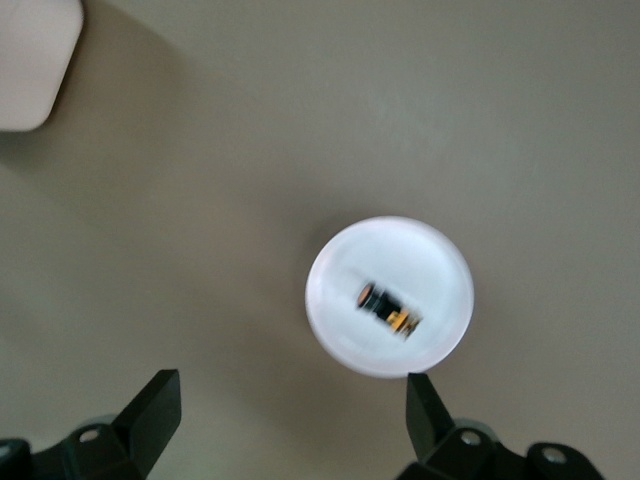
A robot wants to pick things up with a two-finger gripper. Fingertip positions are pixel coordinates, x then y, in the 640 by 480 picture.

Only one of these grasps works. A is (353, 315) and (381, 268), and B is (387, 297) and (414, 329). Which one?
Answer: A

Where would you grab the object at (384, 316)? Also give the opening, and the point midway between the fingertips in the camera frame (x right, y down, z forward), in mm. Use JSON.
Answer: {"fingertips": [[358, 283], [418, 328]], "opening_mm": 86, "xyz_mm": [76, 74, 447]}

